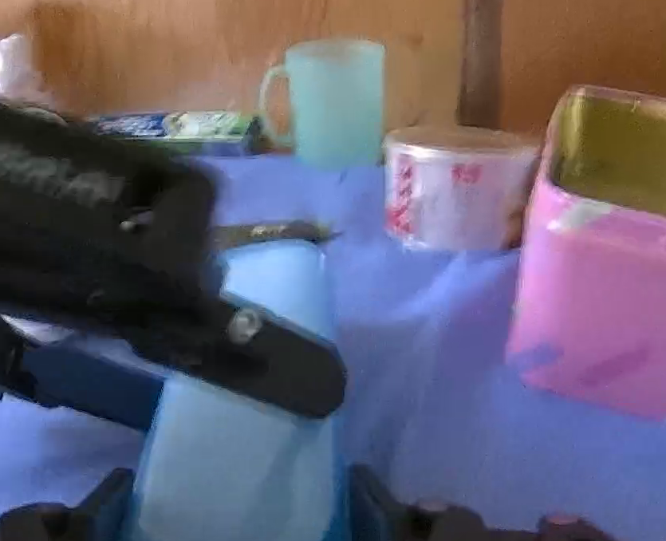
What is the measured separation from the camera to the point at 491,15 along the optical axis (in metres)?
0.450

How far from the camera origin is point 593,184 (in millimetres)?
383

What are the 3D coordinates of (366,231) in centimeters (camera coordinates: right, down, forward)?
(1.8, -2.1, 31.9)

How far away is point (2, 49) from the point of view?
0.470 metres

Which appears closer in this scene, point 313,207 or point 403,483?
point 403,483

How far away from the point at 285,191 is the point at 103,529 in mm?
321

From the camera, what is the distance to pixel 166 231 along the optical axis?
0.270 ft

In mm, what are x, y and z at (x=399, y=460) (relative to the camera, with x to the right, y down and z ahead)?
(20, 53, 162)

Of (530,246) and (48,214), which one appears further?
(530,246)

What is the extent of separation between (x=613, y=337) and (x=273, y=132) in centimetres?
38.6

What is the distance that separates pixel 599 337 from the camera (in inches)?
6.94

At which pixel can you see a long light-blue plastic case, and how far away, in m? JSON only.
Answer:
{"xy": [246, 436], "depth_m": 0.115}

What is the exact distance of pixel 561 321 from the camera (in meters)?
0.182

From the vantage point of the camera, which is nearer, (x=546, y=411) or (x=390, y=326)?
(x=546, y=411)

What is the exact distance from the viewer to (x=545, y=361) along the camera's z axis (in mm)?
190

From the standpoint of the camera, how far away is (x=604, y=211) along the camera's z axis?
0.534ft

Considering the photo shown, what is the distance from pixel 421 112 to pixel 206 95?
21.2cm

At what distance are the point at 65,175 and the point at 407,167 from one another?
0.235 m
